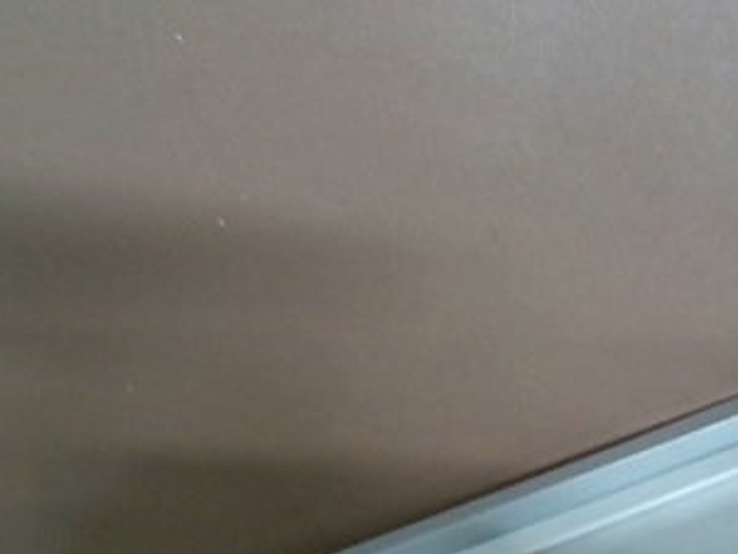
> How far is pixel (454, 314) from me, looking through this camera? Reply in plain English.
The z-distance from the camera to pixel (454, 314) is 24.7 cm.
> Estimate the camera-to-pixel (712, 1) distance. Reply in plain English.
From where the picture was taken, pixel (712, 1) is about 22.7 cm away.
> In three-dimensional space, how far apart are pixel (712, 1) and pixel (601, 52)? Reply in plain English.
The estimated distance from pixel (601, 52) to pixel (712, 1) is 3.0 cm.
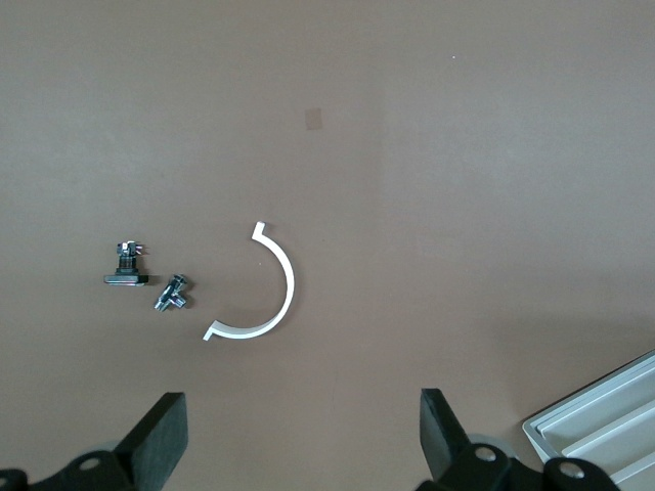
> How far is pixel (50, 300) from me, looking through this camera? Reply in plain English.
The z-distance from the camera to pixel (50, 300) is 60.1 cm.
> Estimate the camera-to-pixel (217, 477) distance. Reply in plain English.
From where the picture was taken, pixel (217, 477) is about 63.7 cm away.
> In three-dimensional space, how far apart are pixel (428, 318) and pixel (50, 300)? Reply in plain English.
The estimated distance from pixel (50, 300) to pixel (428, 318) is 57.6 cm.
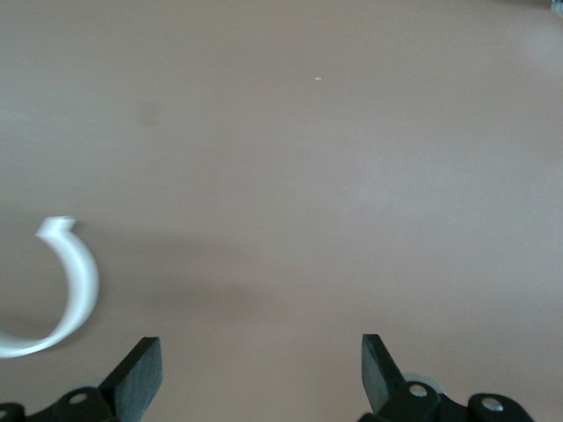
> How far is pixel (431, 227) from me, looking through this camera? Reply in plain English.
The z-distance from the camera to pixel (431, 227) is 44.8 cm.
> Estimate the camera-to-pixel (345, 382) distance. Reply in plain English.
From where the picture was taken, pixel (345, 382) is about 45.1 cm away.
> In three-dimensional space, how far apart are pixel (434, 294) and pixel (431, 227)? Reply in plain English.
The estimated distance from pixel (431, 227) to pixel (434, 294) is 9.0 cm.
